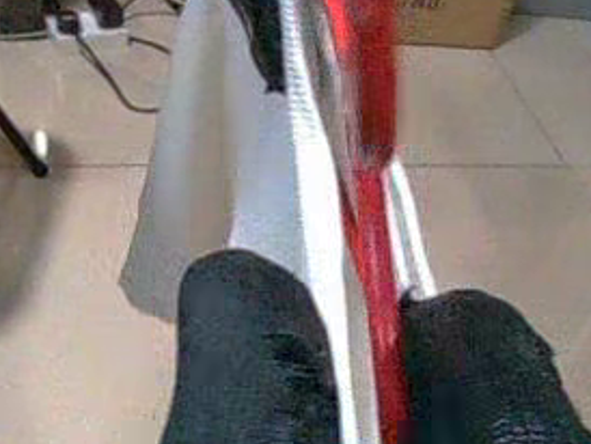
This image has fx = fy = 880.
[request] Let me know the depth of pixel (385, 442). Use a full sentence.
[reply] Pixel (385, 442) sits 0.078 metres from the camera.
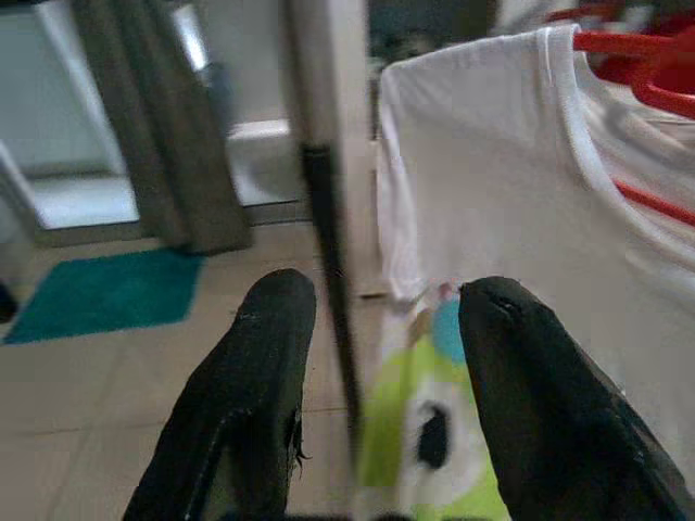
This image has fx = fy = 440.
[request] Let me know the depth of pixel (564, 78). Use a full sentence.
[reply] Pixel (564, 78) sits 0.363 metres from the camera.
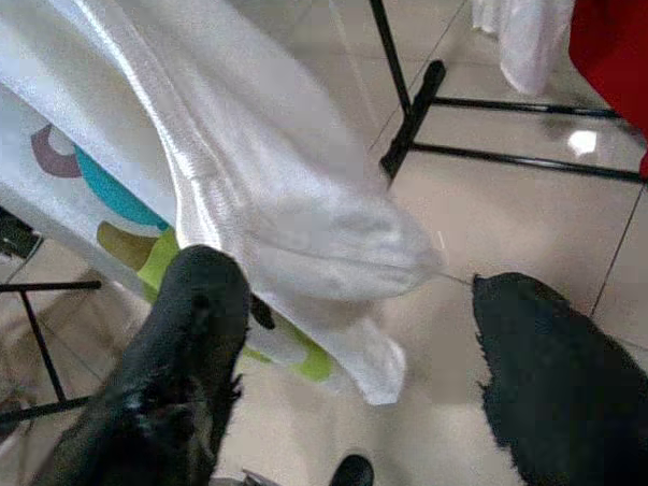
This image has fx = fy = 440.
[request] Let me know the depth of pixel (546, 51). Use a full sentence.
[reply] Pixel (546, 51) sits 0.670 metres from the camera.
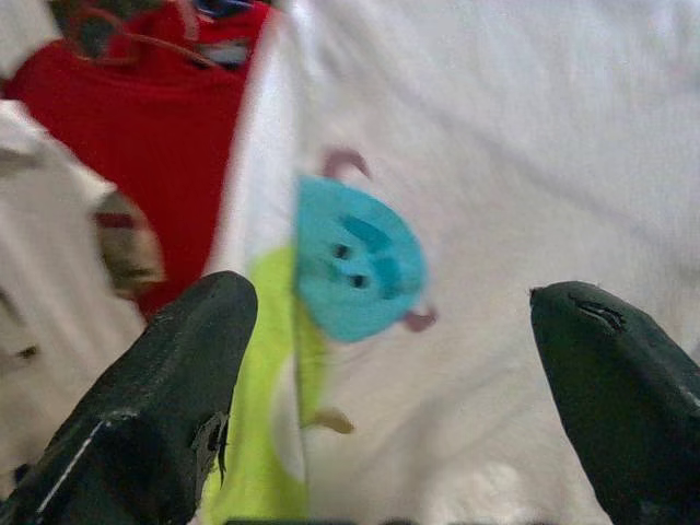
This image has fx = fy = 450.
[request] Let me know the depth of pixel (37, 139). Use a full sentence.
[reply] Pixel (37, 139) sits 0.476 metres from the camera.
